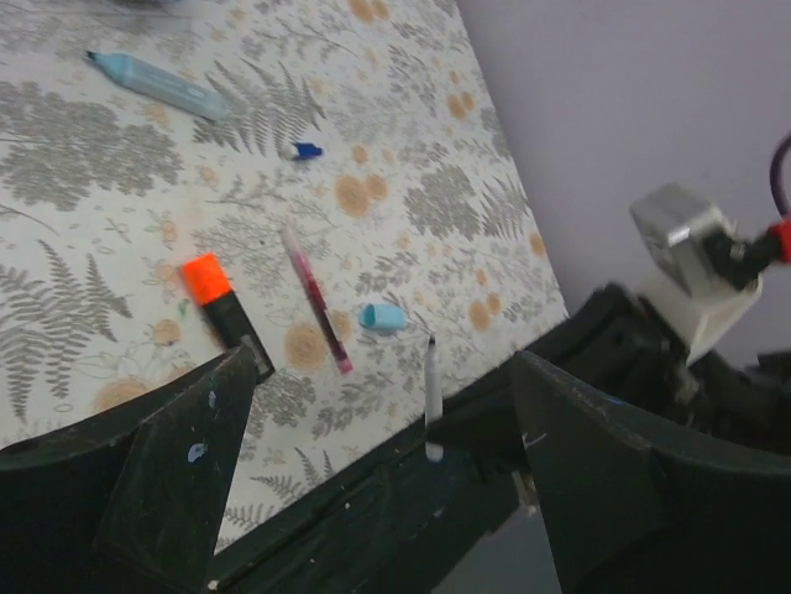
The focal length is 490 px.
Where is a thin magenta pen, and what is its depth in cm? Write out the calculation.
Location: (294, 250)
Opposite edges: (284, 227), (349, 371)
Span in pixels = sqrt((349 - 284)**2 + (371 - 227)**2) = 158 px
Physical span ~ 14.0 cm
Distance = focal length * physical span / span in pixels = 490 * 14.0 / 158 = 43.4 cm
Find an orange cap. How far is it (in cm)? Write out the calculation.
Location: (204, 277)
Opposite edges: (195, 258), (215, 298)
Span in pixels = sqrt((215 - 195)**2 + (298 - 258)**2) = 45 px
Physical span ~ 3.2 cm
Distance = focal length * physical span / span in pixels = 490 * 3.2 / 45 = 34.8 cm
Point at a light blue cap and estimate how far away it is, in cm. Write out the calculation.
Location: (383, 316)
Opposite edges: (359, 317), (404, 317)
Span in pixels = 404 - 359 = 45 px
Physical span ~ 4.5 cm
Distance = focal length * physical span / span in pixels = 490 * 4.5 / 45 = 49.0 cm
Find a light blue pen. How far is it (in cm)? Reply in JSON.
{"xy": [132, 73], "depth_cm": 35.5}
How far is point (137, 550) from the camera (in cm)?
8.1
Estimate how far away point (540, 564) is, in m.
0.57
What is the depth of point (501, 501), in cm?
54.4
